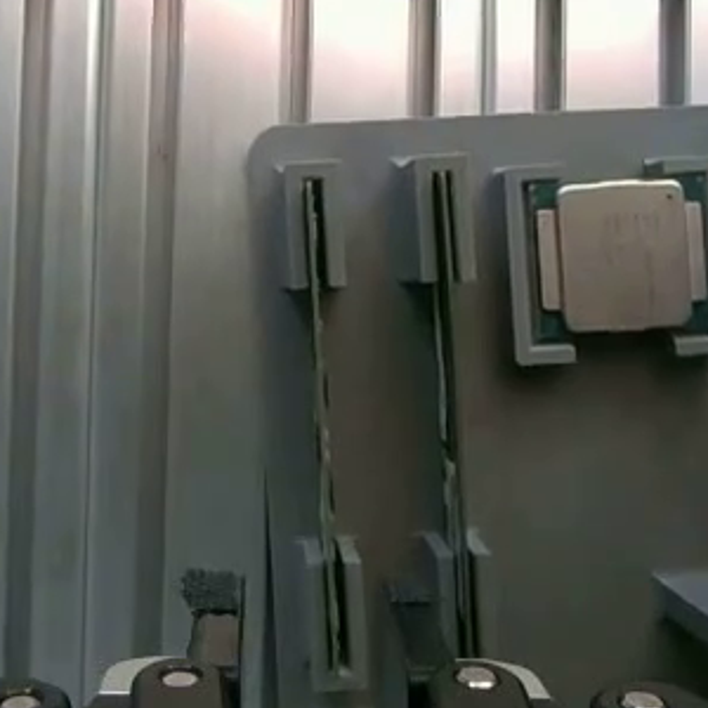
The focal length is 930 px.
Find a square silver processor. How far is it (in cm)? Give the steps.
Location: (631, 272)
Endpoints: (542, 262), (702, 249)
Span in pixels = √((702 − 542)² + (262 − 249)²) = 161 px
Physical span ≈ 4.8 cm
Depth = focal length × physical span ÷ span in pixels = 930 × 4.8 ÷ 161 = 27.7 cm
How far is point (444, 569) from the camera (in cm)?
25.7
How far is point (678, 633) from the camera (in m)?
0.28
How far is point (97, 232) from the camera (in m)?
0.28
